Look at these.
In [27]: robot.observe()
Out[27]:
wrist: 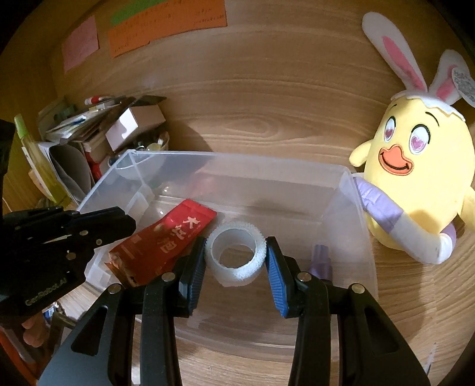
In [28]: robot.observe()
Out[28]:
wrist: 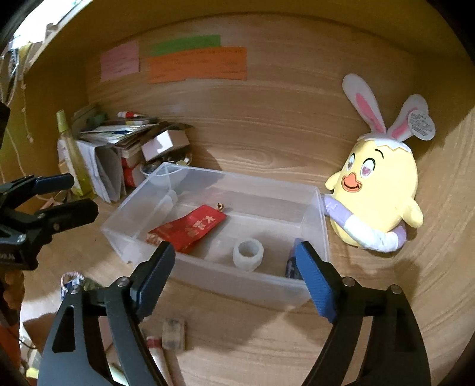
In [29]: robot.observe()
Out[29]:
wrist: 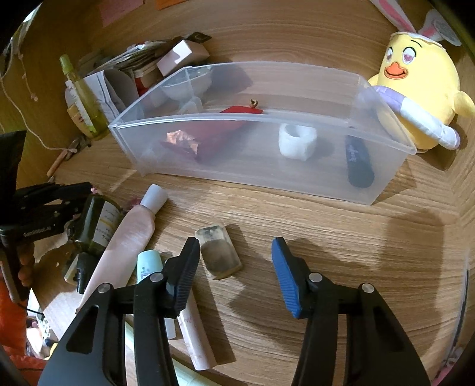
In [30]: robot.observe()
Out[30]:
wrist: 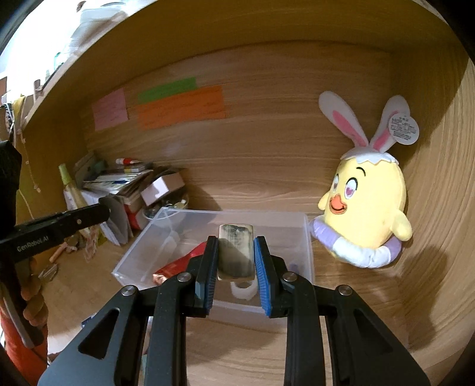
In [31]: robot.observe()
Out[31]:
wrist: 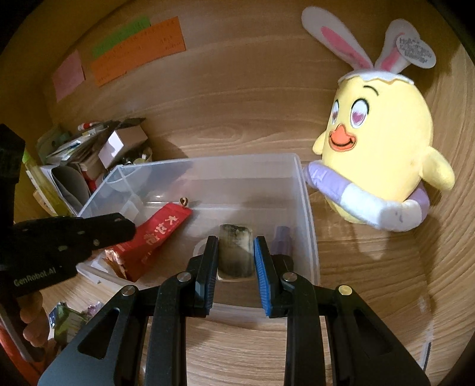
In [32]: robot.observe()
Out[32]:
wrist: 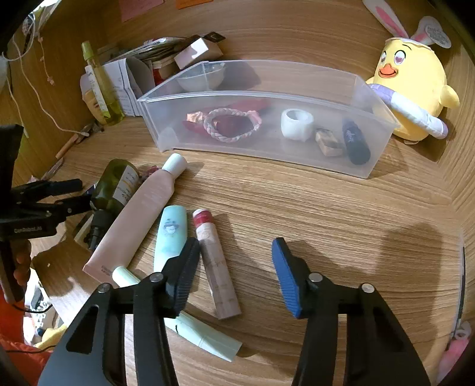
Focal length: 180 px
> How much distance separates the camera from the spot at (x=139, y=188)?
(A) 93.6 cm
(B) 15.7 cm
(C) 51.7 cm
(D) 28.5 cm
(B) 15.7 cm
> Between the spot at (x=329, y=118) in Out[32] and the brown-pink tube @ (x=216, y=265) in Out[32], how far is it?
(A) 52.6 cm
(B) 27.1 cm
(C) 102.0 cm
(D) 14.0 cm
(D) 14.0 cm
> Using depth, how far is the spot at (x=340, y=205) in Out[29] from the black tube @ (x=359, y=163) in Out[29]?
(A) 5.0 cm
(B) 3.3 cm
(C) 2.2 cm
(A) 5.0 cm
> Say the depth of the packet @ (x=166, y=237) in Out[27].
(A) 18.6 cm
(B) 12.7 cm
(A) 18.6 cm
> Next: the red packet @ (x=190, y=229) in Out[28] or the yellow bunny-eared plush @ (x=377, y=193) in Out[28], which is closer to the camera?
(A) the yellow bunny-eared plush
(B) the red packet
(A) the yellow bunny-eared plush
